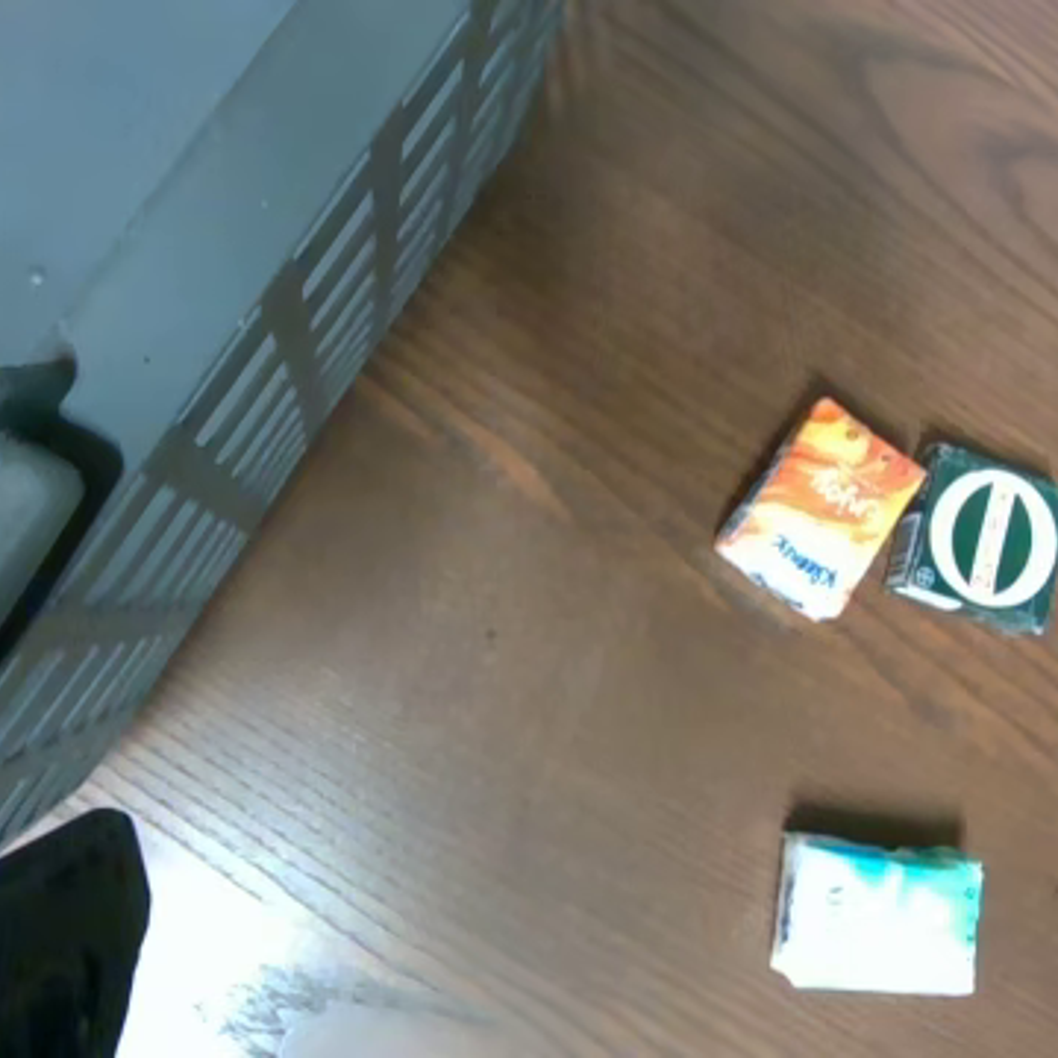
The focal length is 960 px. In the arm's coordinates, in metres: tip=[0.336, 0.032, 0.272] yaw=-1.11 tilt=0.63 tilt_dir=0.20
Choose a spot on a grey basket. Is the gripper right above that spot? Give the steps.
Grey basket: at (260, 195)
Where the gripper would land: (456, 726)
Offset right in the image ≈ -0.050 m
Offset up in the image ≈ 0.108 m
Image right, in the arm's axes = (cos(yaw), sin(yaw)) = (cos(-1.11), sin(-1.11)) = (0.445, -0.896)
Image up, in the arm's axes = (-sin(yaw), cos(yaw)) = (0.896, 0.445)
Move = offset right * image right + offset up * image up = -0.050 * (0.445, -0.896) + 0.108 * (0.896, 0.445) = (0.075, 0.093) m
New position = tip + move = (0.336, 0.032) + (0.075, 0.093) = (0.411, 0.125) m
Distance to move = sqrt(0.075^2 + 0.093^2) = 0.119 m
Lined up (within 0.02 m)? 0.119 >= 0.02, so no
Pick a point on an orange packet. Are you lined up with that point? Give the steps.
Orange packet: at (809, 527)
Where the gripper would land: (456, 726)
Offset right in the image ≈ 0.130 m
Offset up in the image ≈ 0.078 m
Image right, in the arm's axes = (cos(yaw), sin(yaw)) = (cos(-1.11), sin(-1.11)) = (0.445, -0.896)
Image up, in the arm's axes = (-sin(yaw), cos(yaw)) = (0.896, 0.445)
Move = offset right * image right + offset up * image up = 0.130 * (0.445, -0.896) + 0.078 * (0.896, 0.445) = (0.128, -0.082) m
New position = tip + move = (0.336, 0.032) + (0.128, -0.082) = (0.464, -0.050) m
Distance to move = sqrt(0.128^2 + (-0.082)^2) = 0.152 m
Lined up (within 0.02 m)? 0.152 >= 0.02, so no
